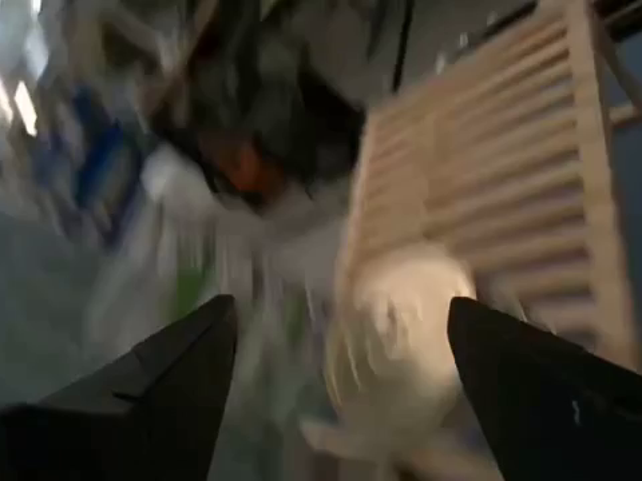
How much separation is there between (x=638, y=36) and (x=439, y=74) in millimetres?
248

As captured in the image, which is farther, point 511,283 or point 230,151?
point 230,151

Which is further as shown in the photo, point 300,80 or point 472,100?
point 300,80

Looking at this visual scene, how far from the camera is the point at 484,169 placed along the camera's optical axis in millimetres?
365

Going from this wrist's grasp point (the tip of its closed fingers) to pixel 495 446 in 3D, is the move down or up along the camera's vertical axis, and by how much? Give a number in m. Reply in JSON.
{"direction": "down", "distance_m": 0.022}

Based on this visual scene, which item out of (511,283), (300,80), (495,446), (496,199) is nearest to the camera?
(495,446)

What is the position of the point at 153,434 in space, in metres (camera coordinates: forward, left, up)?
(0.061, 0.024, -0.028)

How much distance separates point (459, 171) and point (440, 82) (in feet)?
0.455

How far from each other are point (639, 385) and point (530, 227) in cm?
27.0

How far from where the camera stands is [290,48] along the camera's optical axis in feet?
9.600

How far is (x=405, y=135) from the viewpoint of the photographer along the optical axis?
1.561 ft

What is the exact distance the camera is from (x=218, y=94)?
9.491ft

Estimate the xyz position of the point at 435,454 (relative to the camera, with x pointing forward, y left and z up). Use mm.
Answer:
(284, -75, -141)

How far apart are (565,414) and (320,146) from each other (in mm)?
2245

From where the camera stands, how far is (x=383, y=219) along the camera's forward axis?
442 mm

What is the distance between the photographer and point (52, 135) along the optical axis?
3.164 metres

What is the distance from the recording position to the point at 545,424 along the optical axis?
7.3 centimetres

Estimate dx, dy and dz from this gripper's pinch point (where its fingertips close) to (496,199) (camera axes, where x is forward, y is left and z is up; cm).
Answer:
(23.4, -13.1, 5.2)

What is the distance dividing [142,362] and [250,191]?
116.20 inches

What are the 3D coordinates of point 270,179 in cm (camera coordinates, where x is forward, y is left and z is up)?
(294.1, 34.3, 41.2)

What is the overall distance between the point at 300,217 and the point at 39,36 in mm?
2319

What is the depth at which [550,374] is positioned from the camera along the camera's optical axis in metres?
0.071

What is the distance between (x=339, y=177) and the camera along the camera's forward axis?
2.423m

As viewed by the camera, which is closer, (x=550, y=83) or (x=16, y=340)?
(x=550, y=83)

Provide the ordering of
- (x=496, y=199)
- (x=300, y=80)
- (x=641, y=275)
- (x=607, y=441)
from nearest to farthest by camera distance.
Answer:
1. (x=607, y=441)
2. (x=496, y=199)
3. (x=641, y=275)
4. (x=300, y=80)

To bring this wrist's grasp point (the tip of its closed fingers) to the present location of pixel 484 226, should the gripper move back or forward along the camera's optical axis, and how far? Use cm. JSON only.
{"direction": "forward", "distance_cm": 23.1}

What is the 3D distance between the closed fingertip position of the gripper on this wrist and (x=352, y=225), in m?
0.374
